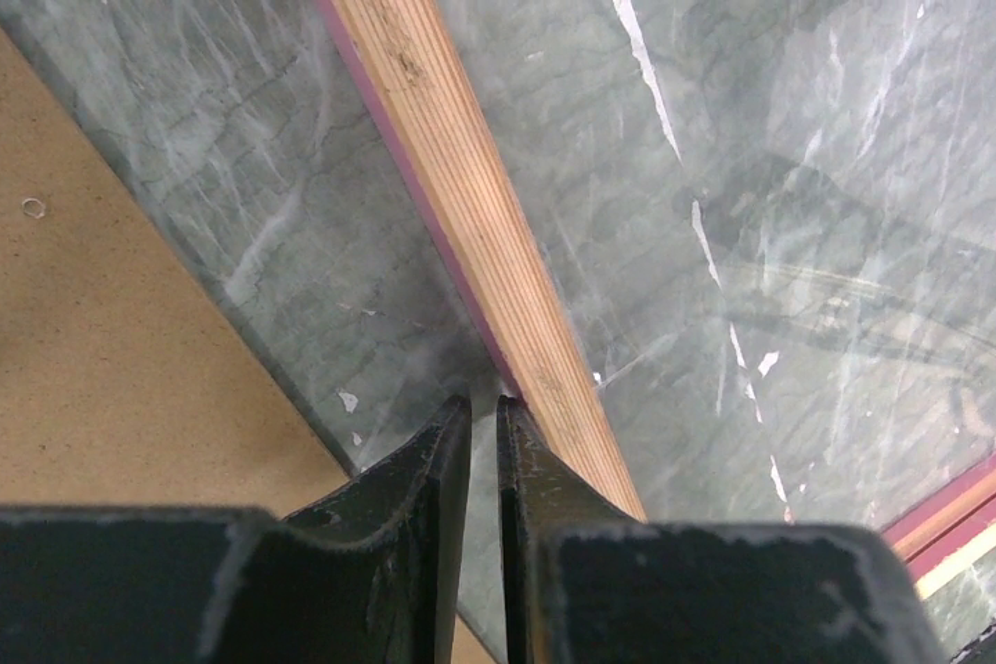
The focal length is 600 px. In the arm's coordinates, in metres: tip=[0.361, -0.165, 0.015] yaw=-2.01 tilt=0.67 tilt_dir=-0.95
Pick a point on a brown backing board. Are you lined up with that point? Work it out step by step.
Brown backing board: pixel (103, 400)
Where the gripper would land if lowered vertically: (476, 399)
Gap right in the image ≈ -0.080 m
Gap up in the image ≈ 0.012 m
Image right, in the arm's axes = (cos(yaw), sin(yaw)) = (cos(-2.01), sin(-2.01)) = (-0.425, -0.905)
Image up, in the arm's axes = (-sin(yaw), cos(yaw)) = (0.905, -0.425)
Move = gap right × image right + gap up × image up = -0.080 × (-0.425, -0.905) + 0.012 × (0.905, -0.425) = (0.045, 0.067) m
Target = tip + move = (0.361, -0.165) + (0.045, 0.067) = (0.406, -0.098) m
Length of the move = √(0.045² + 0.067²) = 0.081 m
Lined up (within 0.02 m)? 0.081 ≥ 0.02, so no
